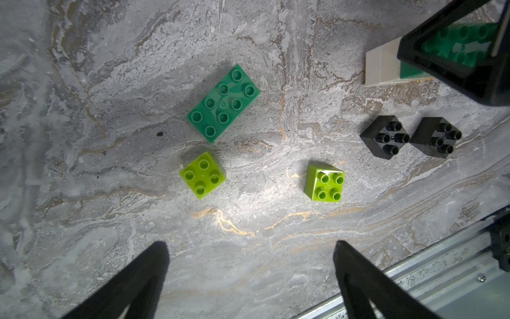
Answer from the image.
<question>How far do I shift left or right to line up with the loose dark-green brick at x=223, y=104?
(A) 2.4 cm right (B) 2.4 cm left</question>
<answer>B</answer>
<question>How far in front of the tool tip does the loose dark-green brick at x=223, y=104 sit along the approach axis, ignoring sideways offset?
(A) 9.2 cm (B) 18.4 cm (C) 6.5 cm (D) 13.0 cm</question>
<answer>A</answer>
<question>How far is the loose dark-green brick at x=223, y=104 displaced vertically from the end effector's aim, in the end effector frame?
(A) 5.3 cm down (B) 5.3 cm up</question>
<answer>B</answer>
